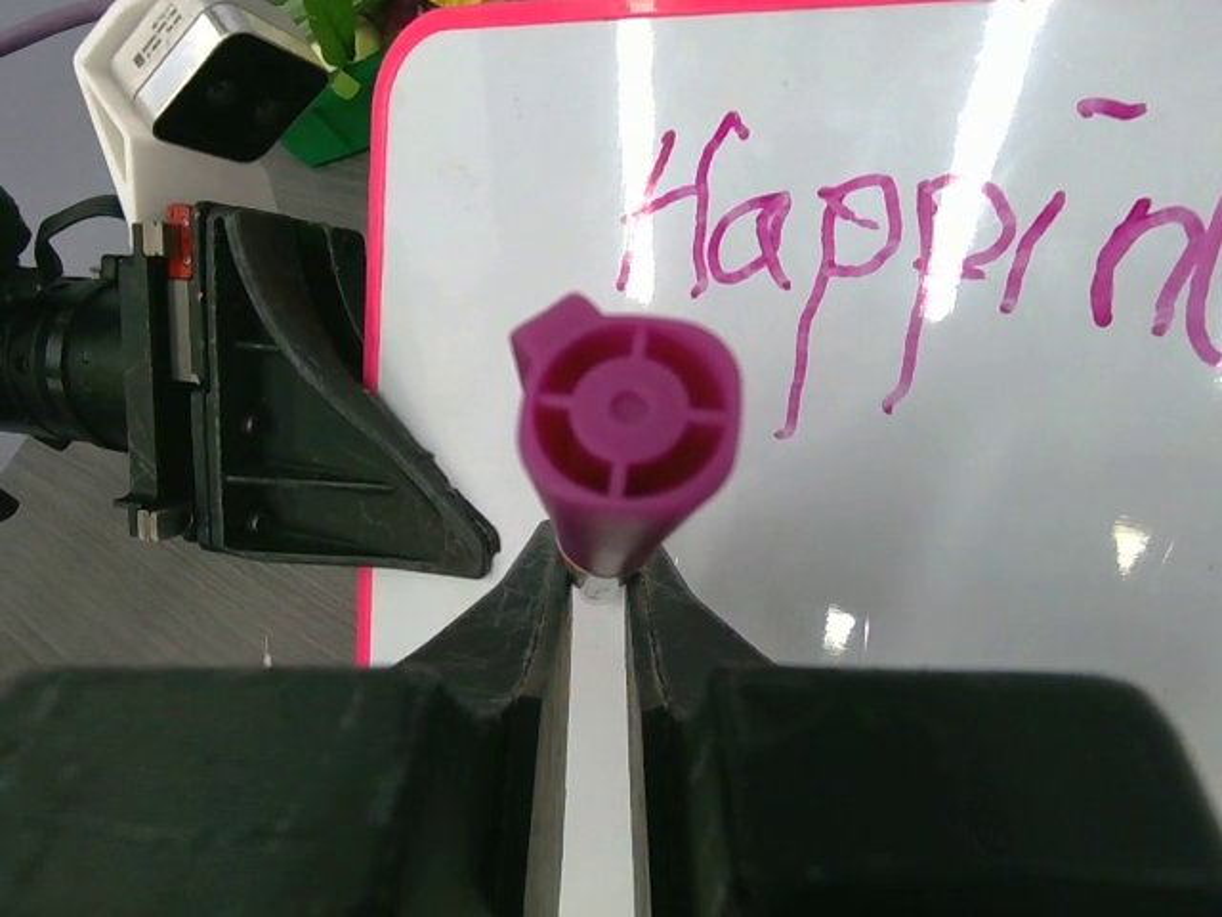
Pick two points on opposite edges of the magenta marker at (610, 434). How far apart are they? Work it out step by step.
Real size ≈ 1.6 cm
Edge pixels: (519, 442), (740, 425)
Size in the image = sqrt((740 - 519)^2 + (442 - 425)^2) = 222 px
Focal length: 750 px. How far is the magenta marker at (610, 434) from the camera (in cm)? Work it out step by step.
Distance = focal length * real size / size in the image = 750 * 1.6 / 222 = 5.4 cm
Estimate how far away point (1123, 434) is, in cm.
14.1
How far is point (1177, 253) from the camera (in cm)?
13.3
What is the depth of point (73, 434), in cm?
24.5
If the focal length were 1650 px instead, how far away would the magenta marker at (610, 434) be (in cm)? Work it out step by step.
Distance = focal length * real size / size in the image = 1650 * 1.6 / 222 = 11.9 cm
